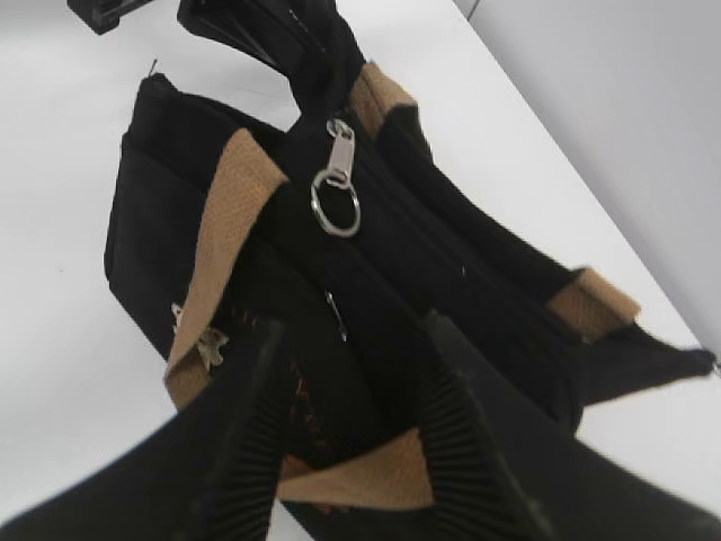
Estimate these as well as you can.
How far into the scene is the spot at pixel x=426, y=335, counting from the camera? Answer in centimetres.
11.0 cm

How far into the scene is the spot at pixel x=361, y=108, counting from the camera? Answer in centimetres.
23.2 cm

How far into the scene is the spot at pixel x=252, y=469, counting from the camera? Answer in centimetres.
8.0 cm

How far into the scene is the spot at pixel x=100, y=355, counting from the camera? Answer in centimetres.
33.6 cm

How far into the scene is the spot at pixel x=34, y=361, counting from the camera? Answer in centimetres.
32.7 cm

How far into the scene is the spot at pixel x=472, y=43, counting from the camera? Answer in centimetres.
53.3 cm

